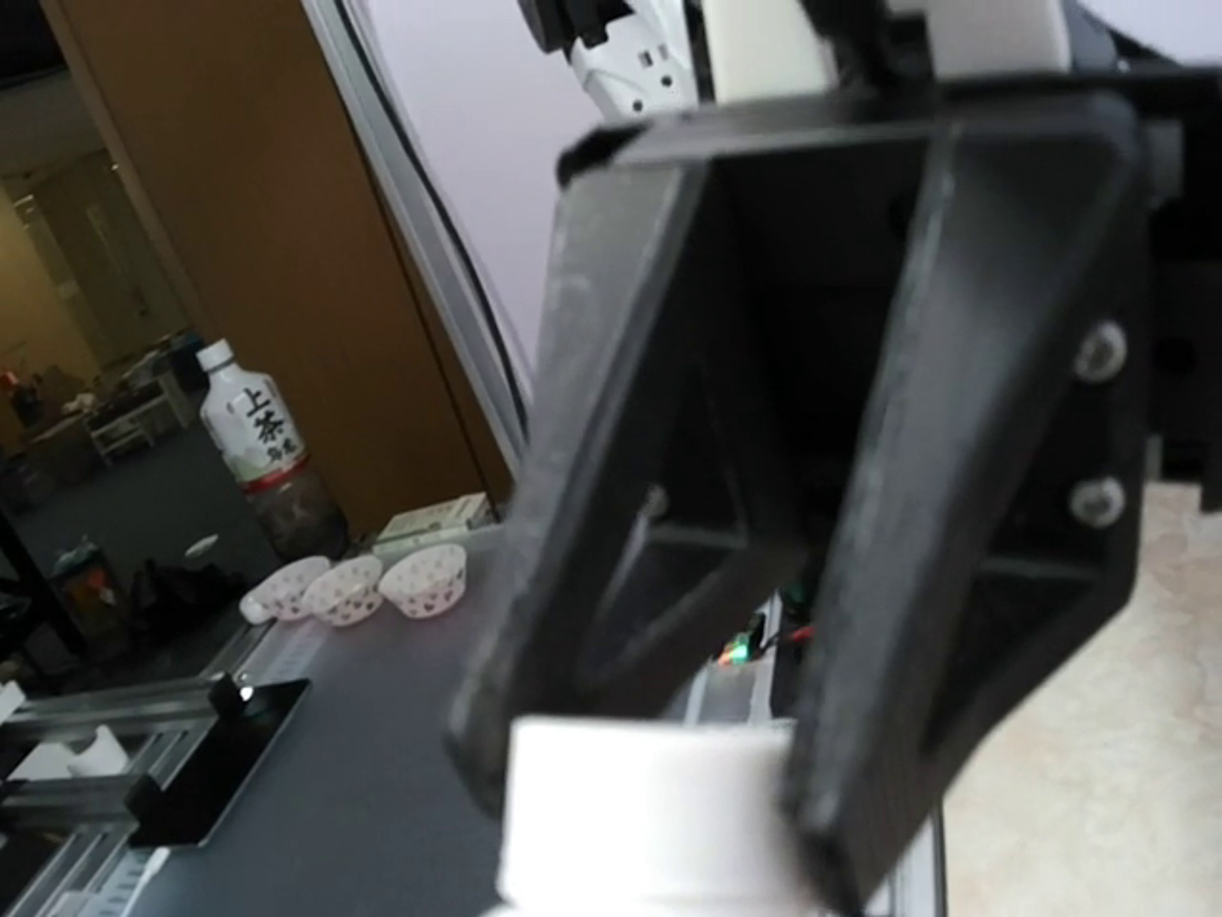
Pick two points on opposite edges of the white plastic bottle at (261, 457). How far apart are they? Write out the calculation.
Physical size ≈ 7.2 cm
Endpoints: (232, 473), (301, 436)
Size in the image = √((301 - 232)² + (473 - 436)²) = 78 px
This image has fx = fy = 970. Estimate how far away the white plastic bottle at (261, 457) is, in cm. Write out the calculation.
Distance from the camera = focal length · physical size / size in the image = 970 · 7.2 / 78 = 89.5 cm
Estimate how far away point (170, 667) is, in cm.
287.1
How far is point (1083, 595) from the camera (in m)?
0.11
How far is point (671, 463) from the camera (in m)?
0.14
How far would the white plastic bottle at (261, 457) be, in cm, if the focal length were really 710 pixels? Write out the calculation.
Distance from the camera = focal length · physical size / size in the image = 710 · 7.2 / 78 = 65.5 cm
